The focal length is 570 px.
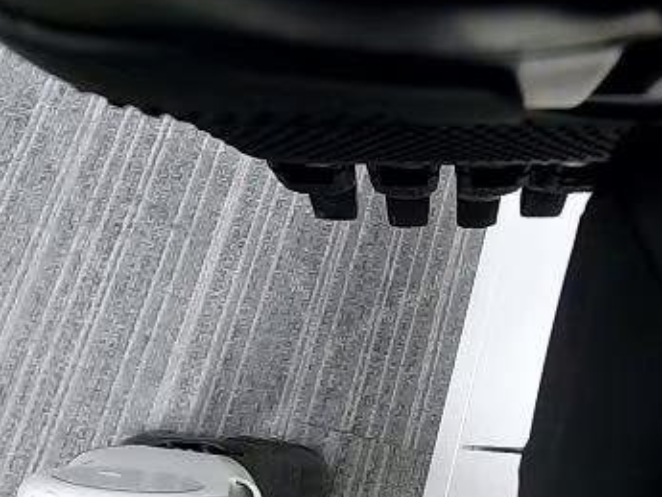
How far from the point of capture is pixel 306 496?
1.795ft

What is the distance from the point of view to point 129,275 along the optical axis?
2.022 feet

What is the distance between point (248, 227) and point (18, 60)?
0.917ft

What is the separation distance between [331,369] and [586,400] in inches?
21.87

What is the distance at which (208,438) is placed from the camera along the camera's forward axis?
0.575 m

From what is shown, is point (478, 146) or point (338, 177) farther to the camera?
point (338, 177)

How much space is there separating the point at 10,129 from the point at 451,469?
0.545m

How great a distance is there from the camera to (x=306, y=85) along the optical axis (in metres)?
0.057

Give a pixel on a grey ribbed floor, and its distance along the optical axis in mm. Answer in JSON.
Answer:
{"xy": [85, 300], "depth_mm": 608}

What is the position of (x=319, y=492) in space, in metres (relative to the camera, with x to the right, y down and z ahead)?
(-0.012, 0.240, 0.557)

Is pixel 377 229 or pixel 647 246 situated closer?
pixel 647 246

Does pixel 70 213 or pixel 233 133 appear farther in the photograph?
pixel 70 213

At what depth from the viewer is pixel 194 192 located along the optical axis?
0.643m

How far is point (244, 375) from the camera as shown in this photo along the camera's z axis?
594 millimetres

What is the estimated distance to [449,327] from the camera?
615 mm

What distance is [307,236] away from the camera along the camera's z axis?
637 mm

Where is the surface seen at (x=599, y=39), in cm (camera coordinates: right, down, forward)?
(2.3, -1.8, 4.9)

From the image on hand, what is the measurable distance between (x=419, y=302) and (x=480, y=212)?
51.5cm
